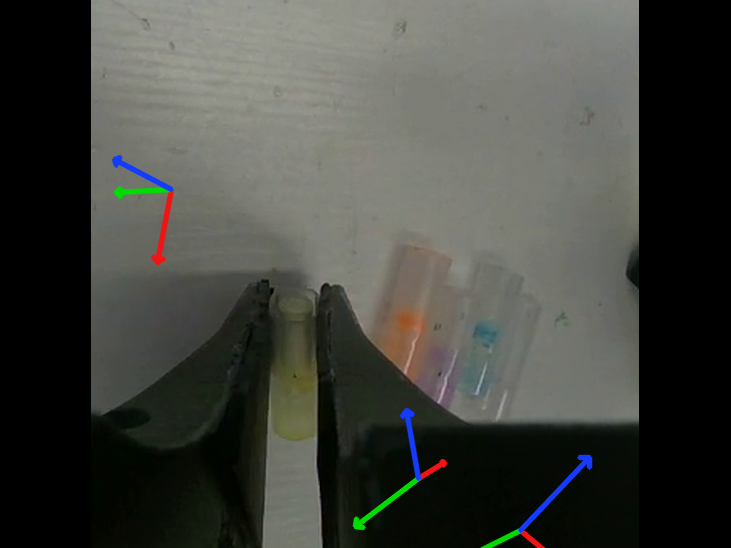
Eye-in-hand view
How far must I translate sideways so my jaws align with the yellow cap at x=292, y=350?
Left by 2 mm.
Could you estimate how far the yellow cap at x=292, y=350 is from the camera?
140 mm.
